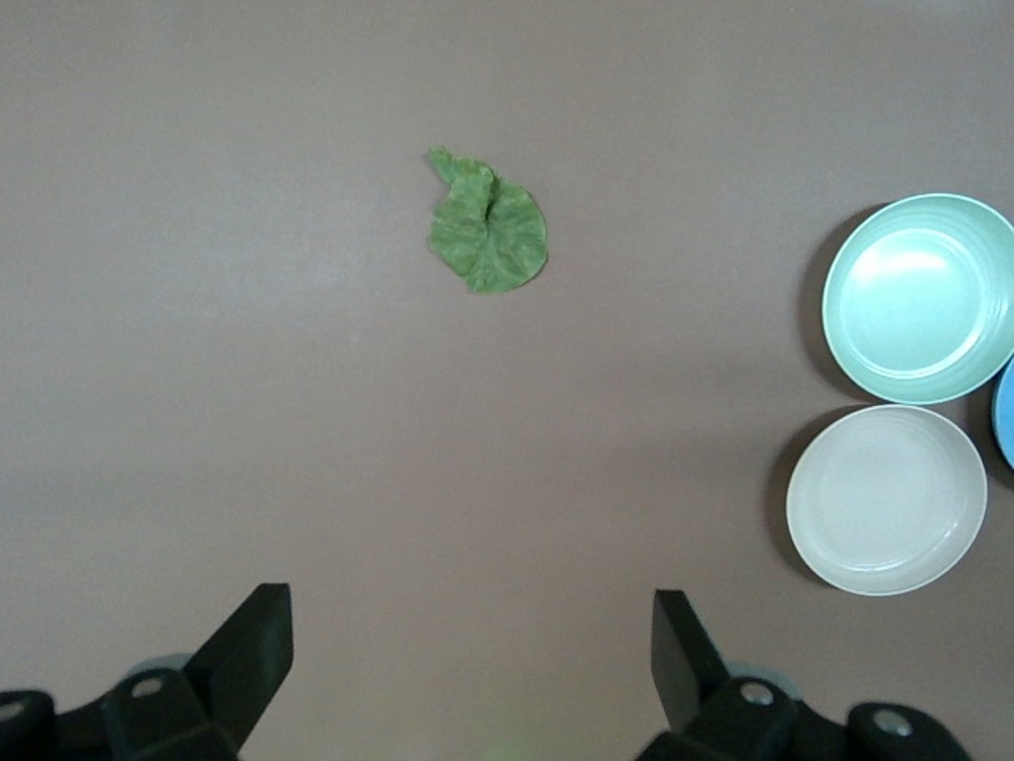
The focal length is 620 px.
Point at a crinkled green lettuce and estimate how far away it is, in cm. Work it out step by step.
Location: (487, 232)
Edges: (487, 166), (489, 293)
Size in pixels = sqrt((489 - 487)^2 + (293 - 166)^2) = 127 px
Physical size: about 11.8 cm
Distance from the camera = focal length * physical size / size in pixels = 620 * 11.8 / 127 = 57.6 cm
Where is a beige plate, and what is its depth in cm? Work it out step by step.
Location: (886, 500)
Edges: (815, 571), (957, 428)
Size in pixels = sqrt((957 - 815)^2 + (571 - 428)^2) = 202 px
Physical size: about 19.8 cm
Distance from the camera = focal length * physical size / size in pixels = 620 * 19.8 / 202 = 60.8 cm
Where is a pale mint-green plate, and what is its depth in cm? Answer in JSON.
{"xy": [924, 295], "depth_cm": 59.2}
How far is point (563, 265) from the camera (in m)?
0.601
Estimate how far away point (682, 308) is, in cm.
60.6
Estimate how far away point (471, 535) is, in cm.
64.2
